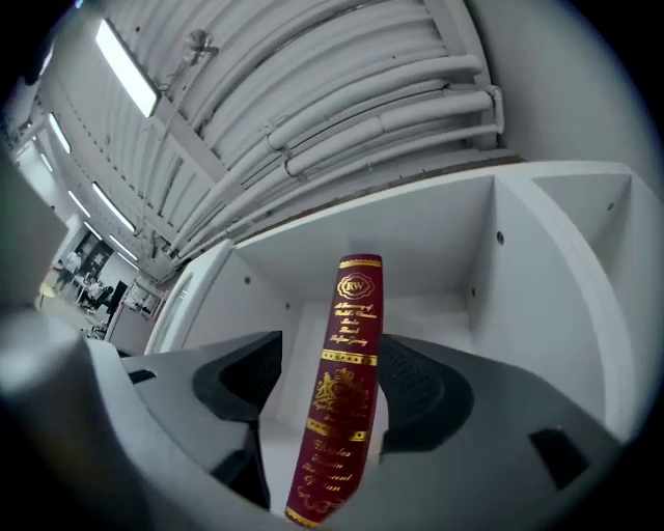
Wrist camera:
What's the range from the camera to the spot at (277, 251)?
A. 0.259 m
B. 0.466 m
A.
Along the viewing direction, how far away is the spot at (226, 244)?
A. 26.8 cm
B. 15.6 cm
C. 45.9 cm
A.
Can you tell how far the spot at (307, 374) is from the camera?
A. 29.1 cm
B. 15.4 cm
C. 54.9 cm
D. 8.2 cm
A.
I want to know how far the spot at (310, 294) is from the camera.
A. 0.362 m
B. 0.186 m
A.
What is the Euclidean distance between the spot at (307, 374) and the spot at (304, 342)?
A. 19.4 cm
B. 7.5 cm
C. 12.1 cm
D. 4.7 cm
B.
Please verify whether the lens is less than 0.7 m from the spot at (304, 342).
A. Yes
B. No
A.
